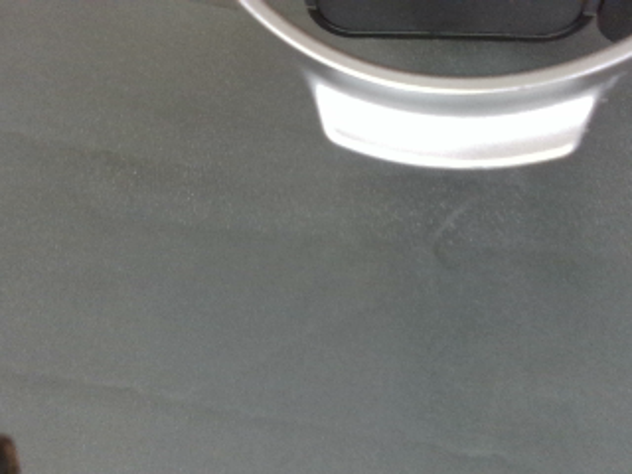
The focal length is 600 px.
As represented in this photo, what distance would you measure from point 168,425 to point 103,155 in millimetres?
172

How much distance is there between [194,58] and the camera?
0.411 m

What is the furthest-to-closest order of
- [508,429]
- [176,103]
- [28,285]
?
[176,103], [28,285], [508,429]

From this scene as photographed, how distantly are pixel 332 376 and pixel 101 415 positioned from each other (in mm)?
123

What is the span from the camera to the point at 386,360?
31.4 cm

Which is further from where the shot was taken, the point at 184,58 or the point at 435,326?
the point at 184,58

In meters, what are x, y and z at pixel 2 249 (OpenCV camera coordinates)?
(-0.188, 0.008, 0.355)

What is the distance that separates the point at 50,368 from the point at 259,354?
0.114 meters

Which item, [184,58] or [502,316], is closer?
[502,316]

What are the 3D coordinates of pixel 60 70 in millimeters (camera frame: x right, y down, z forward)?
(-178, -111, 406)

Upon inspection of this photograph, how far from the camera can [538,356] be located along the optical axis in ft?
1.009

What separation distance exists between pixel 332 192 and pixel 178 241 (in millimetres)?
95

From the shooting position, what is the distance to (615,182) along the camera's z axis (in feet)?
1.138

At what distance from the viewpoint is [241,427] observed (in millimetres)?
311

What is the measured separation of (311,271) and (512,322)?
111mm

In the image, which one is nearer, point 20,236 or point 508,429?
point 508,429

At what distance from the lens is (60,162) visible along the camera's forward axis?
37.6 cm

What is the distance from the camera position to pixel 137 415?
1.041ft

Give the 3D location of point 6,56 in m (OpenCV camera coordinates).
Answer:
(-0.219, -0.123, 0.416)

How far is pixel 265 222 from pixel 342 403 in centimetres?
11.4

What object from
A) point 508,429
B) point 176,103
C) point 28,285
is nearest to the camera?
point 508,429

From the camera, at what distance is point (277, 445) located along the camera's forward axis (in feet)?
1.002

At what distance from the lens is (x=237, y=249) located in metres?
0.350
